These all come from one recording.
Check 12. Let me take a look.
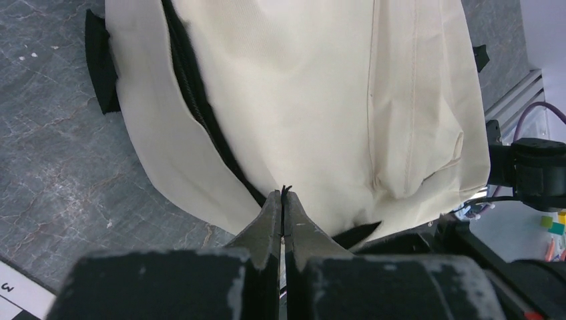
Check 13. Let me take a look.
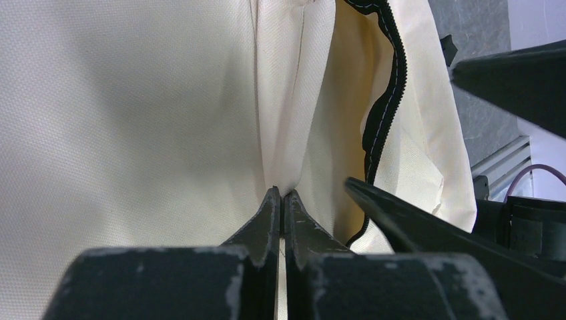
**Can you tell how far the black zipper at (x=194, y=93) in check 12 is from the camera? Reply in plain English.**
It's about 17.8 cm away.

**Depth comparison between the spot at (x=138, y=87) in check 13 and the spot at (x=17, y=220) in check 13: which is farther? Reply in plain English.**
the spot at (x=138, y=87) in check 13

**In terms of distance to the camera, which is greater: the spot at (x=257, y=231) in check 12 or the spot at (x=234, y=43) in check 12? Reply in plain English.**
Looks like the spot at (x=234, y=43) in check 12.

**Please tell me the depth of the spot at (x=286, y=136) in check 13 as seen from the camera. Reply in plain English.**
Approximately 13.6 cm.

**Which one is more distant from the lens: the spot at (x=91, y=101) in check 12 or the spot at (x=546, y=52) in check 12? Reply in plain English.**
The spot at (x=546, y=52) in check 12, by depth.

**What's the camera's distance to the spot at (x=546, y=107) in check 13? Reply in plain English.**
12.5 cm, roughly.

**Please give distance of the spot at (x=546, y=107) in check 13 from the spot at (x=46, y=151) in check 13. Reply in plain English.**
About 20.5 cm, straight-line.

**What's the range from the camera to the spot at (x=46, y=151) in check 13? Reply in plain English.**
10.7 cm or so.

